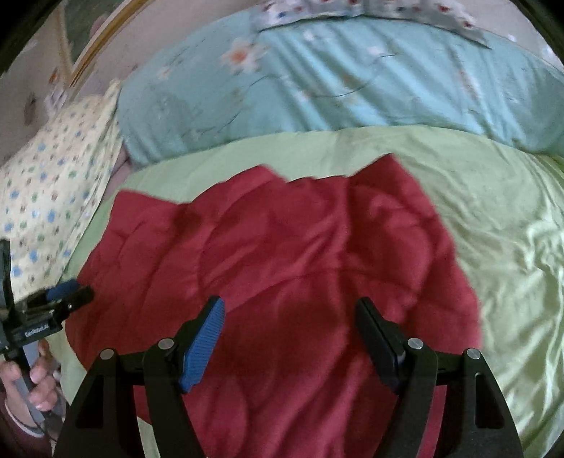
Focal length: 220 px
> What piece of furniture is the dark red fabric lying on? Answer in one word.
Bed
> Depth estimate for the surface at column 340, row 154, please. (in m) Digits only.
0.434
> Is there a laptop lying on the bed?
No, there isn't.
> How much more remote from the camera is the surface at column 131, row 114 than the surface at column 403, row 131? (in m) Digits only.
0.157
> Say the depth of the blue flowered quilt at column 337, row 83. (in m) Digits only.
0.403
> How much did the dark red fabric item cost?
The photo can't show what the dark red fabric item cost.
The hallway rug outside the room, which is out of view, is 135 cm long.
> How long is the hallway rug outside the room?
The hallway rug is 135 cm long.
